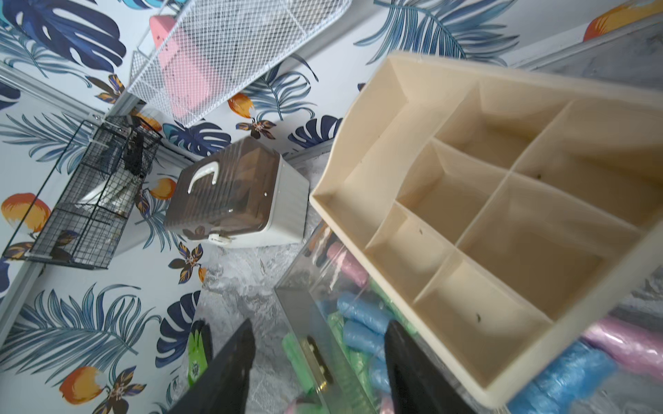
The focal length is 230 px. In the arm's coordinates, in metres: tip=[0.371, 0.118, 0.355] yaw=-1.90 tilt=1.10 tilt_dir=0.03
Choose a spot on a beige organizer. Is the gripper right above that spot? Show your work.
Beige organizer: pixel (498, 263)
Going straight down, the gripper lands at: (406, 340)
Offset right in the picture ≈ 0.071 m
Offset up in the picture ≈ 0.042 m
Picture right, in the arm's axes = (cos(yaw), sin(yaw)) = (cos(-1.90), sin(-1.90)) = (-0.323, -0.946)
Picture up, in the arm's axes = (-sin(yaw), cos(yaw)) = (0.946, -0.323)
Move = offset right * picture right + offset up * picture up = 0.071 * (-0.323, -0.946) + 0.042 * (0.946, -0.323) = (0.017, -0.081) m
Goal = tip + move = (0.371, 0.118) + (0.017, -0.081) = (0.388, 0.037) m
Length of the move = sqrt(0.017^2 + (-0.081)^2) = 0.083 m
Lined up (within 0.02 m)? 0.083 >= 0.02, so no
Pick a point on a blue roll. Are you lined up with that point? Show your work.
Blue roll: pixel (360, 311)
Going straight down, the gripper lands at: (406, 340)
Offset right in the picture ≈ -0.132 m
Offset up in the picture ≈ 0.046 m
Picture right, in the arm's axes = (cos(yaw), sin(yaw)) = (cos(-1.90), sin(-1.90)) = (-0.323, -0.946)
Picture up, in the arm's axes = (-sin(yaw), cos(yaw)) = (0.946, -0.323)
Move = offset right * picture right + offset up * picture up = -0.132 * (-0.323, -0.946) + 0.046 * (0.946, -0.323) = (0.086, 0.110) m
Goal = tip + move = (0.371, 0.118) + (0.086, 0.110) = (0.457, 0.228) m
Length of the move = sqrt(0.086^2 + 0.110^2) = 0.140 m
Lined up (within 0.02 m)? 0.140 >= 0.02, so no
